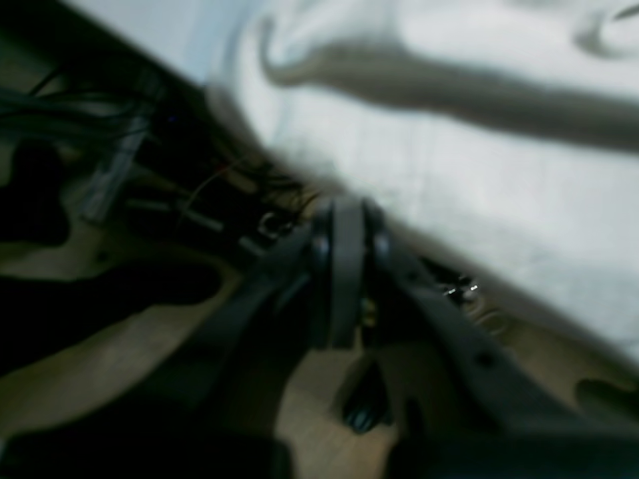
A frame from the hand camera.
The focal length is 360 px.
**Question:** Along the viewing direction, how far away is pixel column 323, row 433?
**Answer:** That's 99.1 centimetres.

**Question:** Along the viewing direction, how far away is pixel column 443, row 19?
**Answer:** That's 14.8 centimetres.

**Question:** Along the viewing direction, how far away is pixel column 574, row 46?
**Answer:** That's 14.8 centimetres.

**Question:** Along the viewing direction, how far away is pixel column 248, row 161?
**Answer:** That's 86.1 centimetres.

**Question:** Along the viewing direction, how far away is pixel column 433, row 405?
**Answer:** That's 6.8 centimetres.

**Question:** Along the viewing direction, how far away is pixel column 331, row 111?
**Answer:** That's 15.8 centimetres.

